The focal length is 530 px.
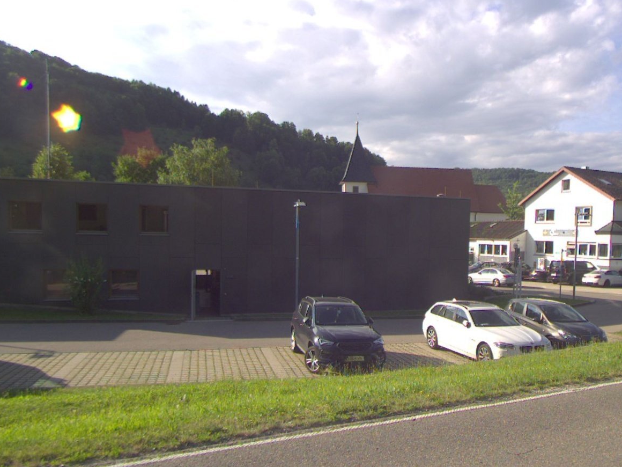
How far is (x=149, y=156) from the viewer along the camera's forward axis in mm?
70855

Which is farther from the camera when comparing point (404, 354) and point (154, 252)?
point (154, 252)

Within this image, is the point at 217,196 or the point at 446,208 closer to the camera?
the point at 217,196

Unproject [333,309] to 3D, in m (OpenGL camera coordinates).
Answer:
(0.63, -1.97, -14.01)

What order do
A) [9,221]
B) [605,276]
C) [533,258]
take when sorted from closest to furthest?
[9,221] → [605,276] → [533,258]

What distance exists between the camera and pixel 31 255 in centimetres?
2327

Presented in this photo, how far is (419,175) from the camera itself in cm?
7903

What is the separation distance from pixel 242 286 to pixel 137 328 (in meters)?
7.24

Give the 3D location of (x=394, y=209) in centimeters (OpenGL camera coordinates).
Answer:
(426, 119, -2664)

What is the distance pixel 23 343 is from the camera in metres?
15.2

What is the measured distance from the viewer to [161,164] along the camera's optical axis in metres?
63.5

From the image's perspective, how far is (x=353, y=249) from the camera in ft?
86.0

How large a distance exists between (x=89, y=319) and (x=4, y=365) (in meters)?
7.62

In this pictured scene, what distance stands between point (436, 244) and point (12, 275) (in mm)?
19355

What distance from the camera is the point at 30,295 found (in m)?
23.4

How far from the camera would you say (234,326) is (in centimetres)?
1928

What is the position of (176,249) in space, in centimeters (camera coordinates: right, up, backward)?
(-602, -71, -2449)

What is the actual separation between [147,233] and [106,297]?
3.15m

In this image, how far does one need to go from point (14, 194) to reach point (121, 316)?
712cm

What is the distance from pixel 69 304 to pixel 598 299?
25815 mm

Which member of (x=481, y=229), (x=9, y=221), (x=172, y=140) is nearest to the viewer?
(x=9, y=221)

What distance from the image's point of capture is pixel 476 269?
139 feet

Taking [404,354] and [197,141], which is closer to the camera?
[404,354]
